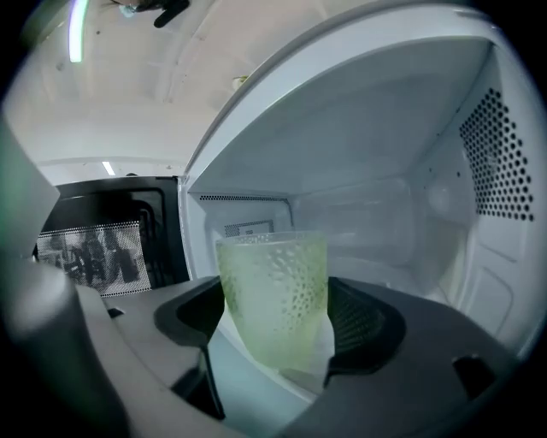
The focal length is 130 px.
the pale green dimpled cup at (274, 299) distance from lens - 6 cm
the point at (208, 242) distance from lens - 19 cm
the point at (238, 159) distance from lens - 11 cm
the point at (260, 144) distance from lens - 9 cm
the point at (238, 292) distance from lens - 6 cm
the point at (255, 281) distance from lens - 6 cm
the point at (260, 144)–the point at (255, 281) distance - 9 cm
direct distance the pale green dimpled cup at (274, 299)–the point at (238, 159) - 11 cm
